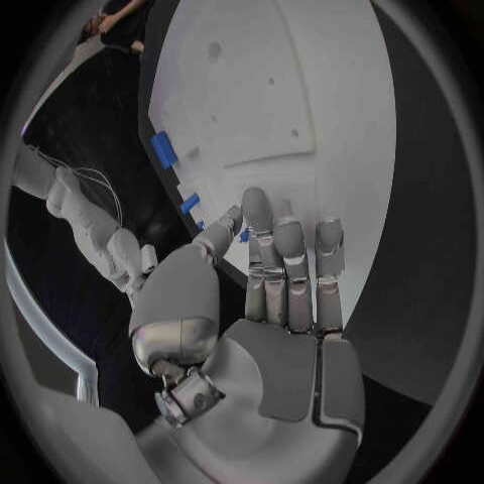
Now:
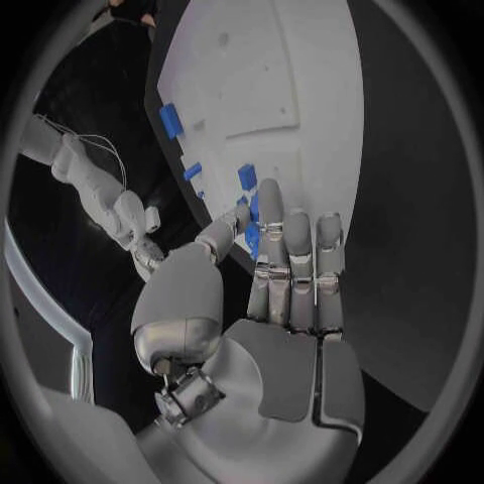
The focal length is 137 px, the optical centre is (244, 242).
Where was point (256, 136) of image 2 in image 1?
[261, 164]
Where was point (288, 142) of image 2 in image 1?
[302, 170]
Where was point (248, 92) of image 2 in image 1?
[249, 112]
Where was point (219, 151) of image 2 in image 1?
[218, 181]
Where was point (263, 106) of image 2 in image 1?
[270, 128]
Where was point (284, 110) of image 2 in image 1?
[296, 133]
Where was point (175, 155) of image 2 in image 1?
[173, 186]
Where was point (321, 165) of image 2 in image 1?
[341, 196]
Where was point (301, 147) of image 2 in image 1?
[318, 176]
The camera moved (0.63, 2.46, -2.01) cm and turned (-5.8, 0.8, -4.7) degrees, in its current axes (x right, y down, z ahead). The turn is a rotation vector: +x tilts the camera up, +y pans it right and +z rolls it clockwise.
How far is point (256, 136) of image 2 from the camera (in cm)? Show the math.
In image 1: (261, 164)
Lens distortion: too large to triangulate
Depth ~ 13.5 cm
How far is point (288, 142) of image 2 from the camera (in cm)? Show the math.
In image 1: (302, 170)
Lens distortion: too large to triangulate
Depth ~ 11.3 cm
